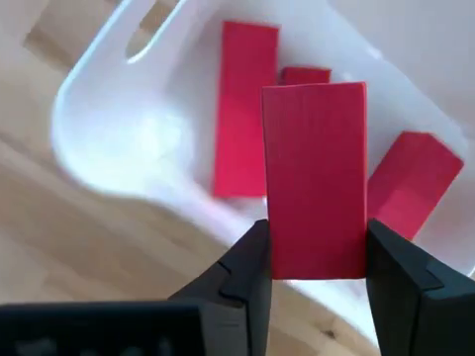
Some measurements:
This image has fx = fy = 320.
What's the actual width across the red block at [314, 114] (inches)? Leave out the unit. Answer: 1.1
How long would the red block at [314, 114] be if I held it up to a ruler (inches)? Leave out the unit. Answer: 2.3
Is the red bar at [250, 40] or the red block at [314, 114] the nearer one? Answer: red block
